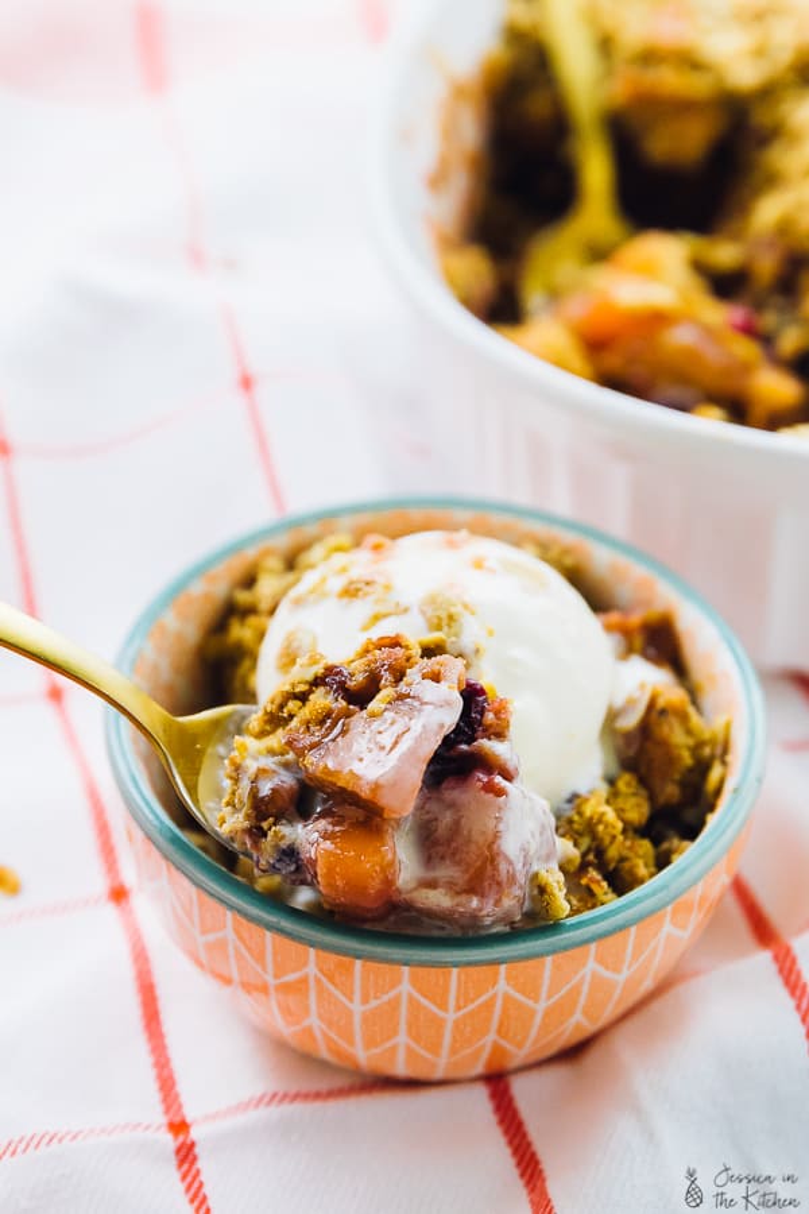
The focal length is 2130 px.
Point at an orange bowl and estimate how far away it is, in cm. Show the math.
Pixel: (410, 970)
Endpoints: (135, 851), (739, 846)
Apparent span = sqrt((739 - 135)**2 + (851 - 846)**2) = 604 px
Actual span ~ 11.1 cm
Distance = focal length * actual span / apparent span = 2130 * 11.1 / 604 = 39.1 cm
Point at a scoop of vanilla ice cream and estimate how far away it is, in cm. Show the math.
Pixel: (475, 626)
Endpoints: (308, 572), (610, 694)
Apparent span = sqrt((610 - 308)**2 + (694 - 572)**2) = 326 px
Actual span ~ 6.2 cm
Distance = focal length * actual span / apparent span = 2130 * 6.2 / 326 = 40.5 cm
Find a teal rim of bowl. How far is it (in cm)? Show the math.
Pixel: (441, 944)
Endpoints: (112, 766), (754, 799)
Apparent span = sqrt((754 - 112)**2 + (799 - 766)**2) = 643 px
Actual span ~ 11.6 cm
Distance = focal length * actual span / apparent span = 2130 * 11.6 / 643 = 38.4 cm
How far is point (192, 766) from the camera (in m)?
0.402
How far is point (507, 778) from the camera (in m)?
0.371
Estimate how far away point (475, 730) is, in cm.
37.3
